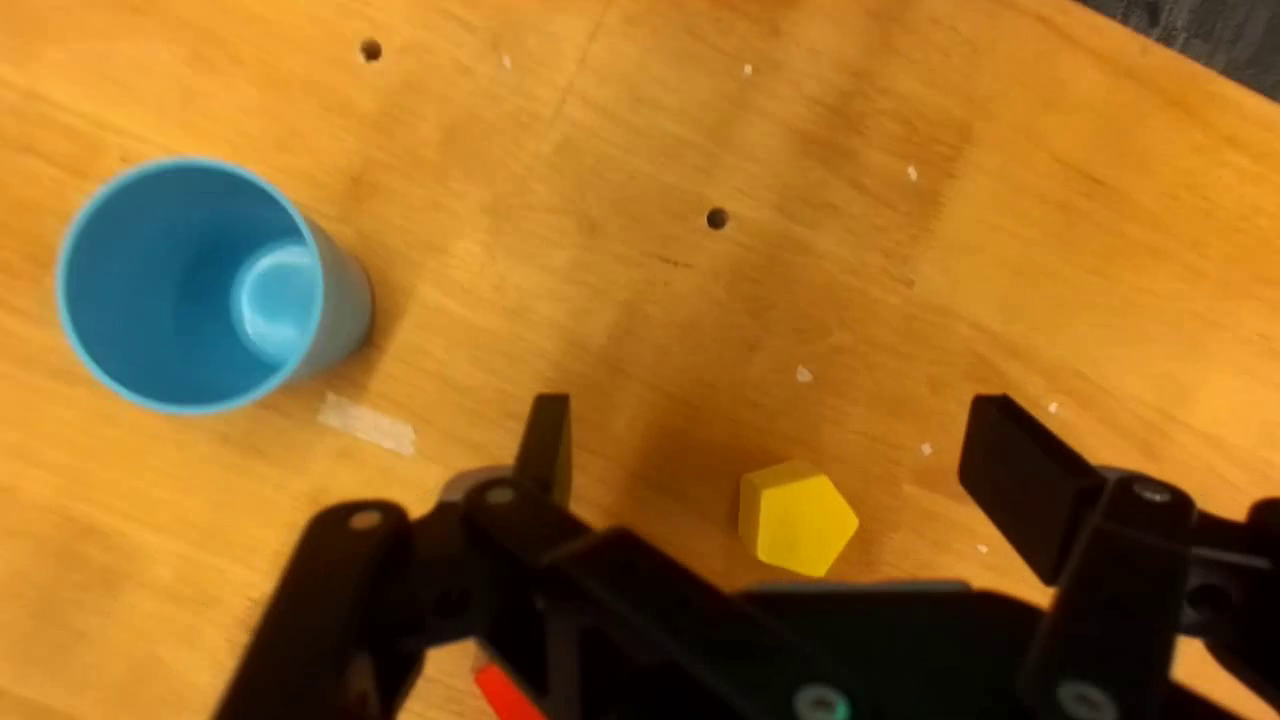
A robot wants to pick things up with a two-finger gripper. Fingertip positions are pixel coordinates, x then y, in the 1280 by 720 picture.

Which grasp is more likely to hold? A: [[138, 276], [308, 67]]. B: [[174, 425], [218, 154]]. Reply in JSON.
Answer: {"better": "B", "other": "finger_hits_object"}

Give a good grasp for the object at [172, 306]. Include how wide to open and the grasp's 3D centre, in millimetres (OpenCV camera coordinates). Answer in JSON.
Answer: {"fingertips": [[268, 422], [321, 195]], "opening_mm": 90, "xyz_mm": [-134, -21, 284]}

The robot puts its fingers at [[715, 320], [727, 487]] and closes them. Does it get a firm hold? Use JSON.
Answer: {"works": false, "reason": "finger_hits_object"}

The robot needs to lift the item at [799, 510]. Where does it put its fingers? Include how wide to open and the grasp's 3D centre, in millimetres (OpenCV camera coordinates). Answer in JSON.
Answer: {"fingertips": [[740, 570], [831, 453]], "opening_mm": 62, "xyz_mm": [60, 63, 307]}

